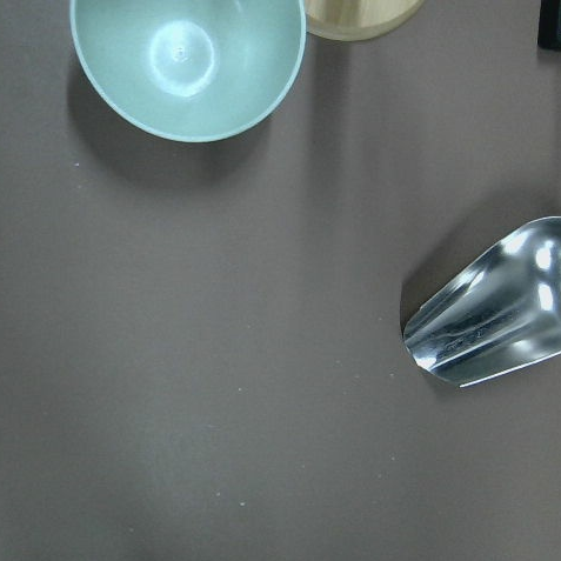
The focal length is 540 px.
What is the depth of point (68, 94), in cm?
34.8
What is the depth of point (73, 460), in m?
0.36
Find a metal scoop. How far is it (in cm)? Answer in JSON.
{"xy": [509, 312], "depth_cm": 38.6}
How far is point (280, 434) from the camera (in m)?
0.39
